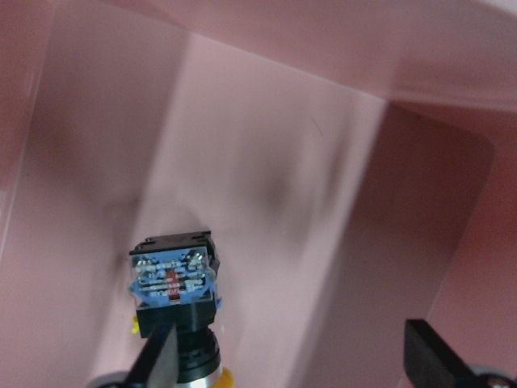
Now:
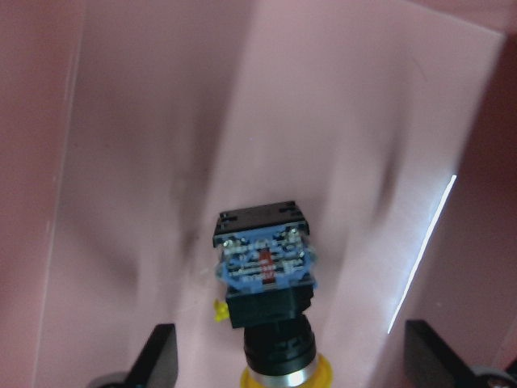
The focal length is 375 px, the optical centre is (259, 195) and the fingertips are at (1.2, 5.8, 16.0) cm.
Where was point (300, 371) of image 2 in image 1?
[203, 379]
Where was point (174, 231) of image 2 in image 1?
[106, 251]
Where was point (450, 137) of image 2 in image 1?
[342, 182]
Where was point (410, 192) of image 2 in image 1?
[311, 230]
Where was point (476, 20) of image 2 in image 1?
[365, 90]
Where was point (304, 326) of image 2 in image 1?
[208, 340]
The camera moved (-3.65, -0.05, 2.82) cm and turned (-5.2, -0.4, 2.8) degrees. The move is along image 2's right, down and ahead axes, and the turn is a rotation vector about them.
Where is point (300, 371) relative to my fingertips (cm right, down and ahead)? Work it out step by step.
Same point in image 1: (203, 379)
Lens distortion: small
With the camera's turn undone = (203, 379) rotated by (5.2, 0.4, -2.8) degrees = (216, 341)
Disparity in x = 216 - 300 = -84 px
Pixels from centre = 216 - 259 = -43 px
Depth = (focal length × move right - pixels from centre × move ahead) / disparity = (375 × (-3.65) - (-43) × 2.82) / (-84) = (-1368.75 - (-121.26)) / (-84) = -1247.49 / (-84) = 14.9 cm
Right of the camera = (x - centre x) × depth / focal length = (300 - 259) × 14.9 / 375 = 1.6 cm
Down from the camera = (y - centre y) × depth / focal length = (371 - 195) × 14.9 / 375 = 7.0 cm
From the fingertips = (right, down, depth) - fingertips = (1.6, 7.0, 14.9) - (1.2, 5.8, 16.0) = (0.4, 1.2, -1.1) cm
Would closing now pinch that exact spot? maybe
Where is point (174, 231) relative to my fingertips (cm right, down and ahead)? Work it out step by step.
Same point in image 1: (106, 251)
Lens distortion: small
With the camera's turn undone = (106, 251) rotated by (5.2, 0.4, -2.8) degrees = (113, 224)
Disparity in x = 113 - 174 = -61 px
Pixels from centre = 113 - 259 = -146 px
Depth = (focal length × move right - pixels from centre × move ahead) / disparity = (375 × (-3.65) - (-146) × 2.82) / (-61) = (-1368.75 - (-411.72)) / (-61) = -957.03 / (-61) = 15.7 cm
Right of the camera = (x - centre x) × depth / focal length = (174 - 259) × 15.7 / 375 = -3.6 cm
Down from the camera = (y - centre y) × depth / focal length = (231 - 195) × 15.7 / 375 = 1.5 cm
From the fingertips = (right, down, depth) - fingertips = (-3.6, 1.5, 15.7) - (1.2, 5.8, 16.0) = (-4.8, -4.3, -0.3) cm
Would closing now pinch that exact spot? no
